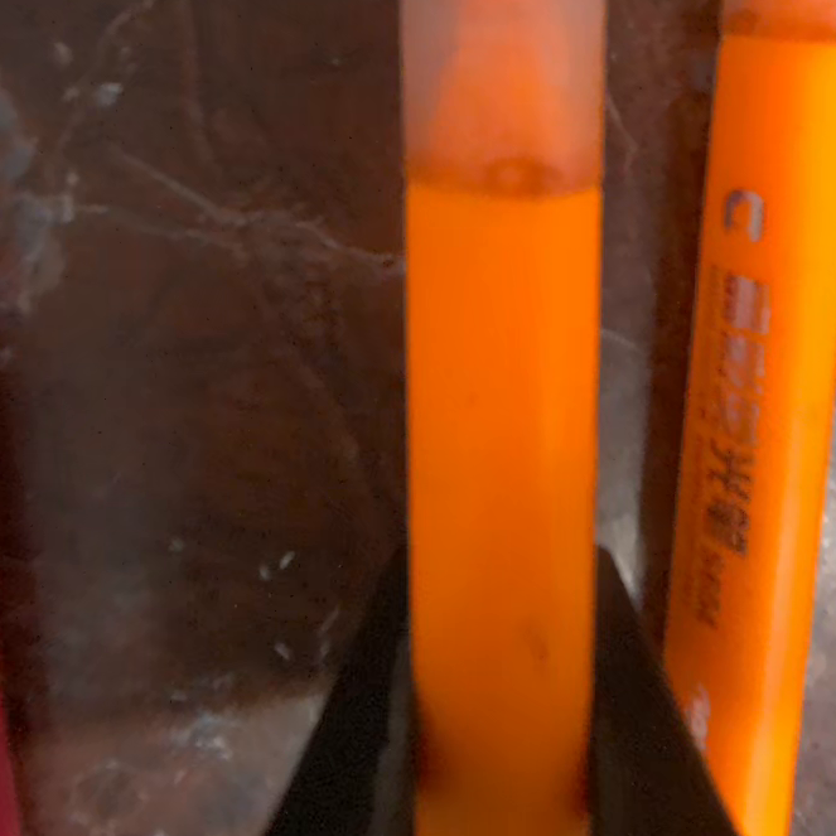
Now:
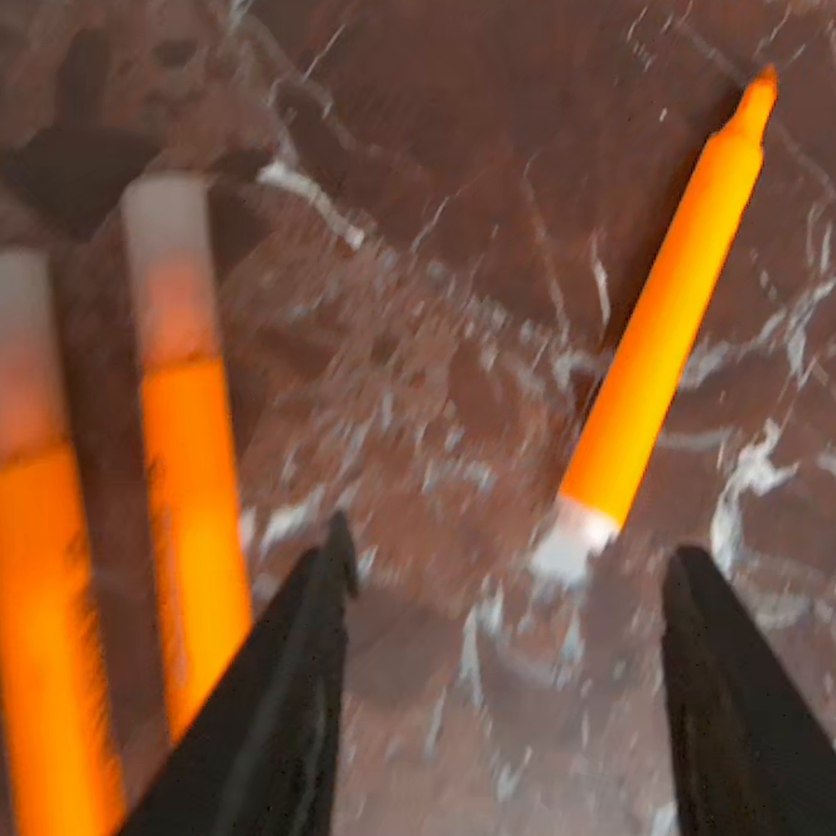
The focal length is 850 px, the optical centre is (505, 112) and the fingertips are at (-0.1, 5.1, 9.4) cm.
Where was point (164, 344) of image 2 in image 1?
out of view
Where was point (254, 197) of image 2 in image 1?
out of view
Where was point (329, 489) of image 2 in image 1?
out of view
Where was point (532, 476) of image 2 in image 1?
out of view
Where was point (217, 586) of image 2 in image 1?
[810, 423]
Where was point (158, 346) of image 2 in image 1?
out of view
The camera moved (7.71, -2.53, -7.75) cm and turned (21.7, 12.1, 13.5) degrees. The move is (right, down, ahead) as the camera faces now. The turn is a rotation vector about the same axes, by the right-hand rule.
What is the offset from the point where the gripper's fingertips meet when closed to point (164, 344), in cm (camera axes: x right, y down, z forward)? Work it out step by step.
Same point in image 1: out of view, so can't triangulate
Depth by eye ≈ 16.4 cm
Right of the camera ≈ -6.6 cm
Down from the camera ≈ 4.2 cm
From the fingertips = (right, down, depth) − fingertips = (-6.6, 4.2, 16.4) − (-0.1, 5.1, 9.4) = (-6.5, -0.9, 7.0) cm
Would the fingertips close on that exact spot? no
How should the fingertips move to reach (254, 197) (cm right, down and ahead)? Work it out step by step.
Same point in image 1: out of view, so can't triangulate
Depth by eye ≈ 18.8 cm
Right of the camera = (x − centre x) × depth ÷ focal length = (254 − 505) × 18.8 ÷ 850 = -5.6 cm
Down from the camera = (y − centre y) × depth ÷ focal length = (197 − 112) × 18.8 ÷ 850 = 1.9 cm
From the fingertips = (right, down, depth) − fingertips = (-5.6, 1.9, 18.8) − (-0.1, 5.1, 9.4) = (-5.5, -3.2, 9.4) cm
Would the fingertips close on that exact spot? no
